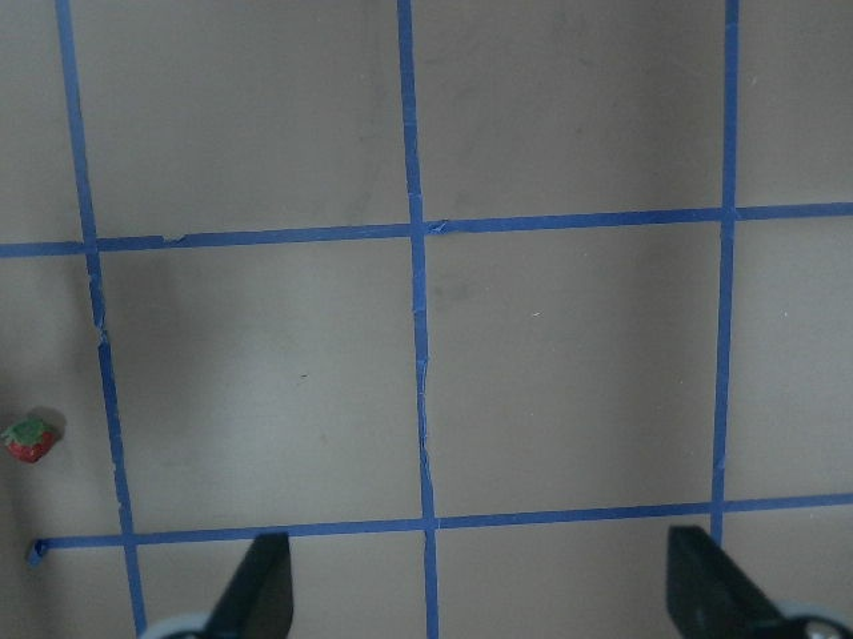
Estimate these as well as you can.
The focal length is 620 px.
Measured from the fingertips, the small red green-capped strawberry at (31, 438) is 43.8 centimeters away.
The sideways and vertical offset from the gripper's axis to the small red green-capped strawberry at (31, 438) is 31.5 centimeters left and 6.2 centimeters down.
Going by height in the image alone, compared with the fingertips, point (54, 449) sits higher.
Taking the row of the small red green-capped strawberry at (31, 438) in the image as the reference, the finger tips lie below it.
